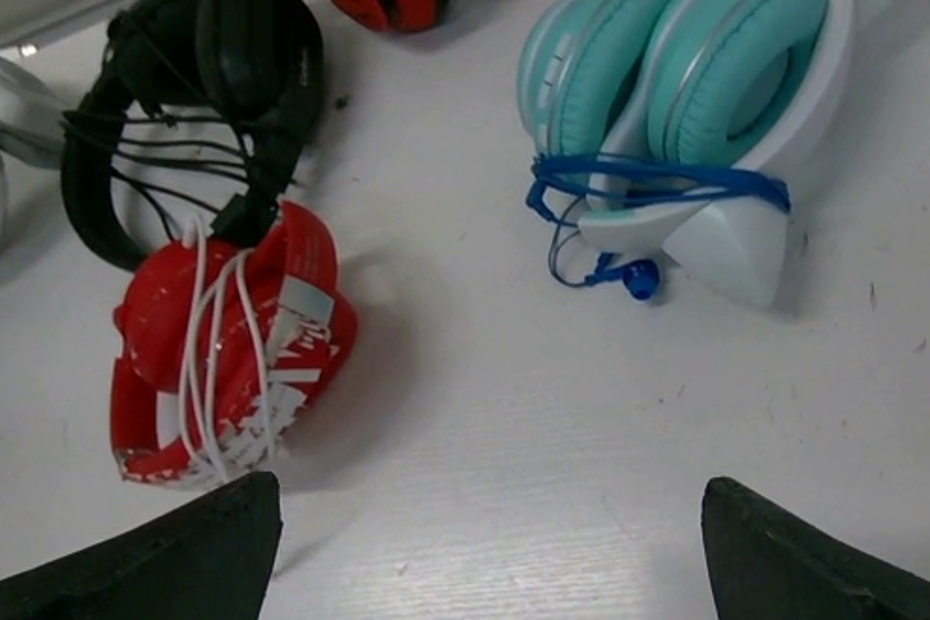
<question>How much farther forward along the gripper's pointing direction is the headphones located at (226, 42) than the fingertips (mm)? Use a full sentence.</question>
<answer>Along the tool axis, the headphones located at (226, 42) sit beyond the tool tip by 306 mm.</answer>
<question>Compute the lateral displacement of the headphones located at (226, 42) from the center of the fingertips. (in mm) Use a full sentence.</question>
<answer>To line the gripper up with the headphones located at (226, 42), it needs to move 148 mm left.</answer>
